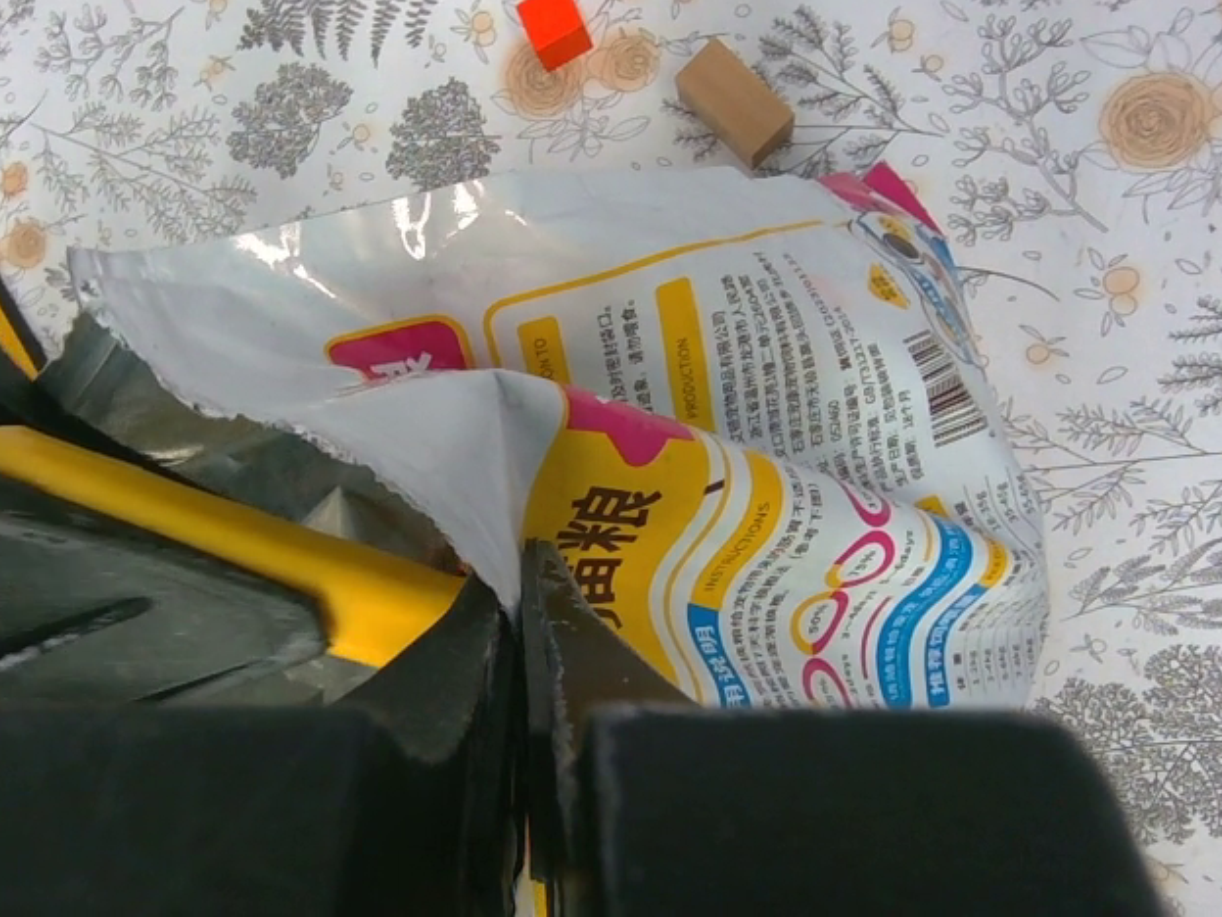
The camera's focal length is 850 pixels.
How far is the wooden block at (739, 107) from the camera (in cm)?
37.0
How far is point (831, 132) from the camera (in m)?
0.376
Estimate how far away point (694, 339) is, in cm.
19.4
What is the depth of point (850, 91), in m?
0.374
